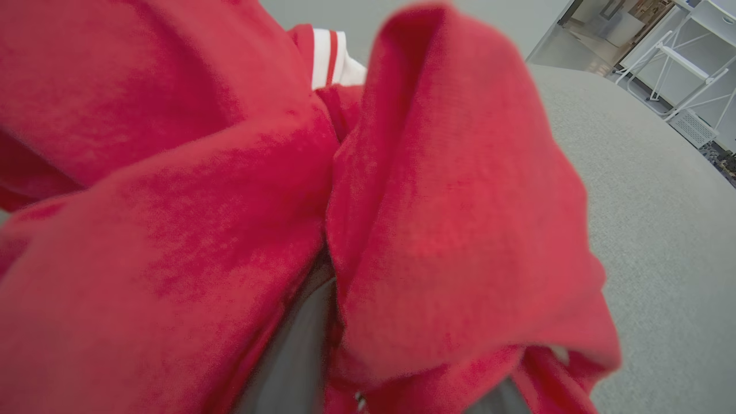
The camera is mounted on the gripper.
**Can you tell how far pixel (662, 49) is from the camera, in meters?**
1.885 meters.

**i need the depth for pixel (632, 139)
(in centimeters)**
34.1 centimeters.

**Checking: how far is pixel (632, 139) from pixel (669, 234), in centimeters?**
17.3 centimeters.

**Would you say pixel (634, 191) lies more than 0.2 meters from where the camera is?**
Yes.

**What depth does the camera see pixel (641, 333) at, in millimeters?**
156 millimeters.

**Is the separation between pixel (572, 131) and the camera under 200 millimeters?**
No.

